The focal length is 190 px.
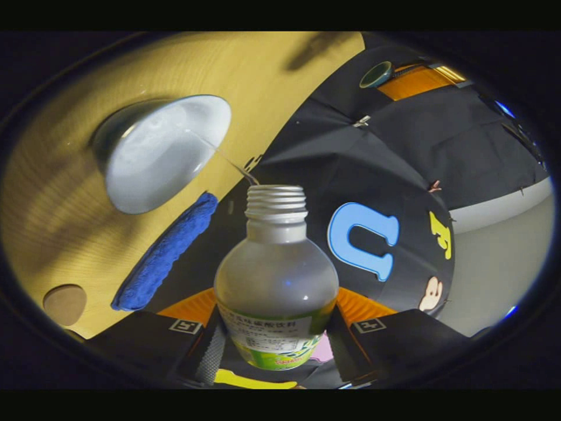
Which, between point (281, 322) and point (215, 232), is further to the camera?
point (215, 232)

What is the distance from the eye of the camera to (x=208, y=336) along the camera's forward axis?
0.208 feet

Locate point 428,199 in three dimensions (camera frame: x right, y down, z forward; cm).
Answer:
(72.4, -7.0, 69.9)

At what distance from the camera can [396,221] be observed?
65.4 centimetres

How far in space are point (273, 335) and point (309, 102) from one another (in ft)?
2.27

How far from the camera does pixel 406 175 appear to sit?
27.44 inches

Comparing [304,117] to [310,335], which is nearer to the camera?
[310,335]

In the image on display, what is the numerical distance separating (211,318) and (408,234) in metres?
0.81

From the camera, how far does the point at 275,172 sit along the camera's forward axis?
63.4cm

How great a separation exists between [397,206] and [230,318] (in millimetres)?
805

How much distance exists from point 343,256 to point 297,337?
52.4cm

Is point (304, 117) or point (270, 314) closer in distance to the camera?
point (270, 314)

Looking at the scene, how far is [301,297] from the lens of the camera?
0.240 ft

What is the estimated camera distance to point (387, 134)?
19.75 inches

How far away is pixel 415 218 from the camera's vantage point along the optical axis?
0.68 m

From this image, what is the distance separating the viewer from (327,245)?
570 millimetres

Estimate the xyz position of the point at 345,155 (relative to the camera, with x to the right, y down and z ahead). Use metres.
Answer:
(0.260, -0.251, 0.688)

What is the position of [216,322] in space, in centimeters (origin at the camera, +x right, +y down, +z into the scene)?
(-3.4, 6.7, 7.8)

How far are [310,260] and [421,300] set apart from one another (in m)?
0.87

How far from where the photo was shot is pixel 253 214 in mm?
85

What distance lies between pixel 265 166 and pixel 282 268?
0.59m
